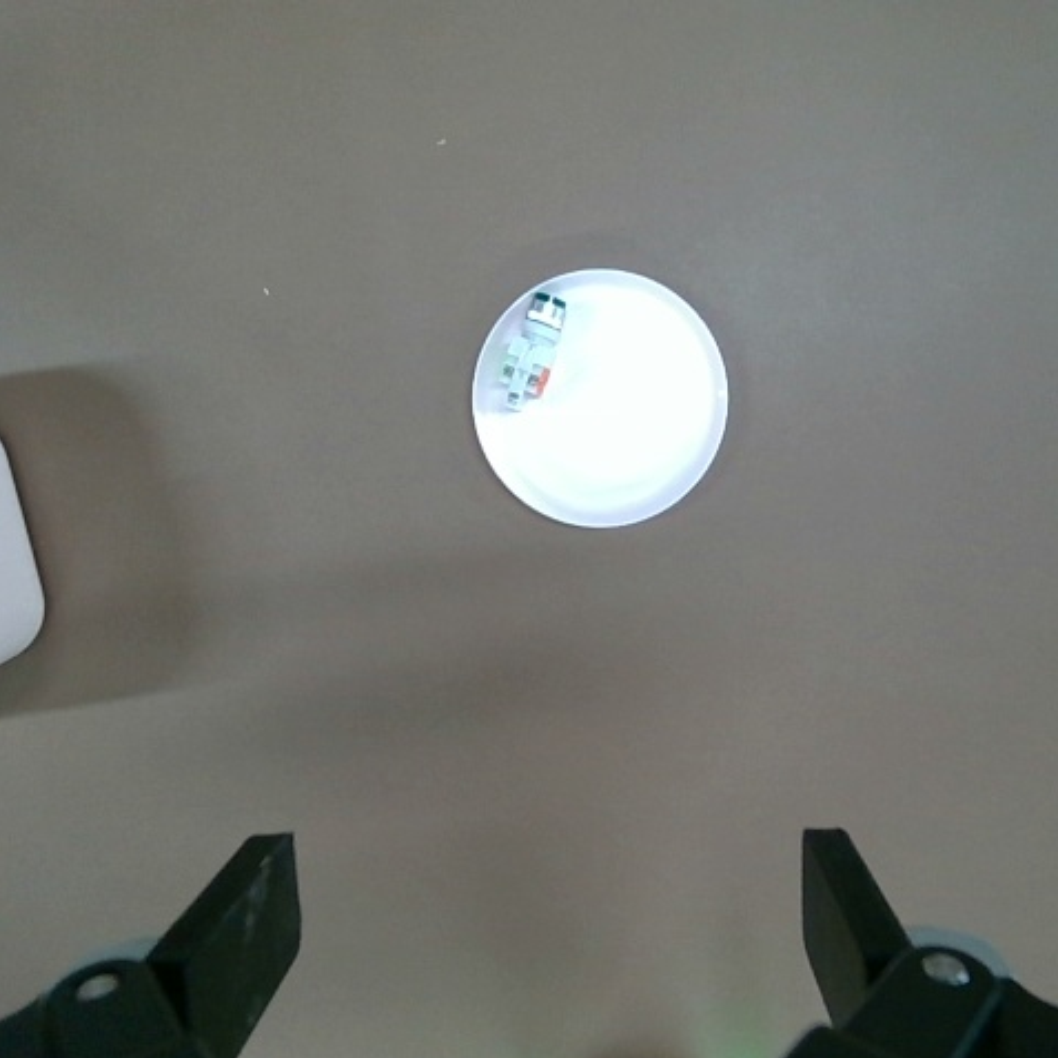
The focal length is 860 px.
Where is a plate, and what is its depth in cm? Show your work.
Pixel: (613, 444)
Opposite edges: (599, 269), (599, 526)
Span in pixels = 526 - 269 = 257 px
Physical span ≈ 18.5 cm
Distance from the camera = focal length × physical span / span in pixels = 860 × 18.5 / 257 = 61.9 cm
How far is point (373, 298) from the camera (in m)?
0.626
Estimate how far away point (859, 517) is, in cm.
64.5
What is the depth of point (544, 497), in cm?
63.7
